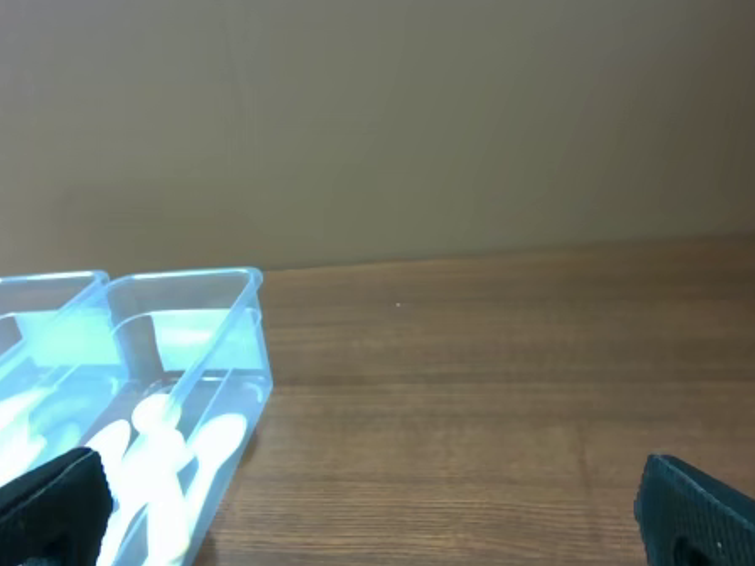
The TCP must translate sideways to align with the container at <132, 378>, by twenty-one centimetres to the left.
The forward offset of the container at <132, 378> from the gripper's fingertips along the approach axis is thirty-two centimetres.
